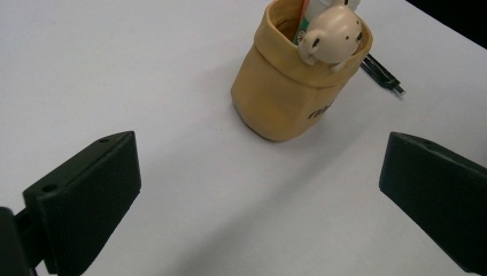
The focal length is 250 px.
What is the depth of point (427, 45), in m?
0.337
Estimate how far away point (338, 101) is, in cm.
23.7
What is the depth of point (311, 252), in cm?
15.5
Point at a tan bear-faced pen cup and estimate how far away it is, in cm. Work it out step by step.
Pixel: (286, 89)
Edge pixels: (250, 49), (340, 90)
Apparent span = √((340 - 250)² + (90 - 49)²) = 99 px
Actual span ≈ 6.5 cm
Distance from the camera = focal length × actual span / apparent span = 250 × 6.5 / 99 = 16.4 cm
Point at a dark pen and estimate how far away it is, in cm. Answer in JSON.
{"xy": [378, 71], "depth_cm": 26.3}
